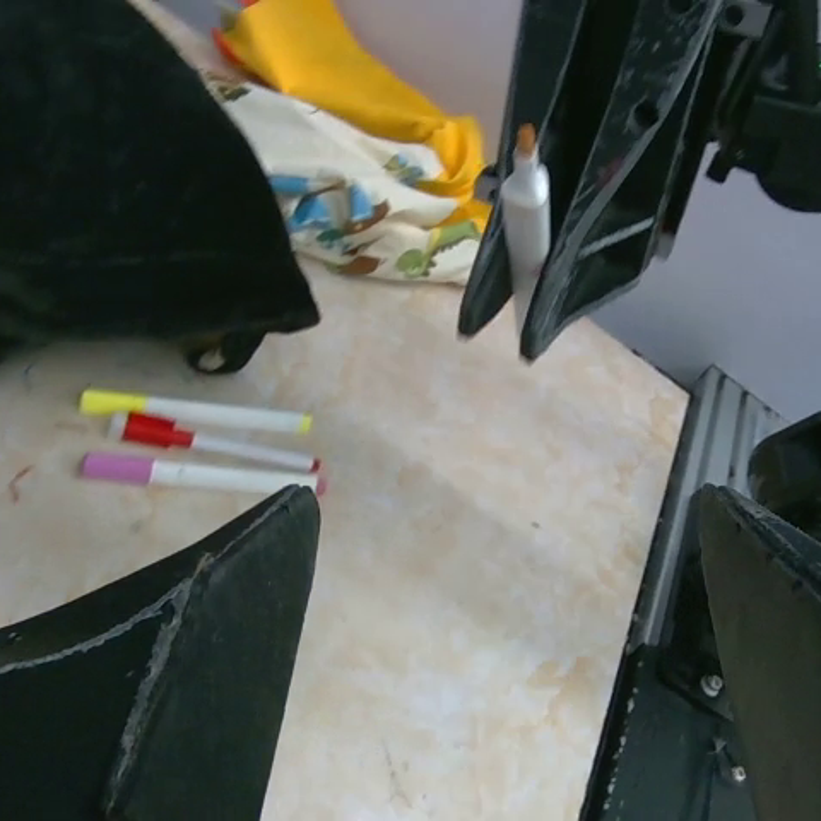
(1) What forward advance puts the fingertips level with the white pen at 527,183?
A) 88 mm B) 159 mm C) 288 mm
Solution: A
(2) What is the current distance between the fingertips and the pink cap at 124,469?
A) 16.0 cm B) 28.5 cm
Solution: B
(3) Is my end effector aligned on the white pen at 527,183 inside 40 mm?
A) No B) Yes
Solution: B
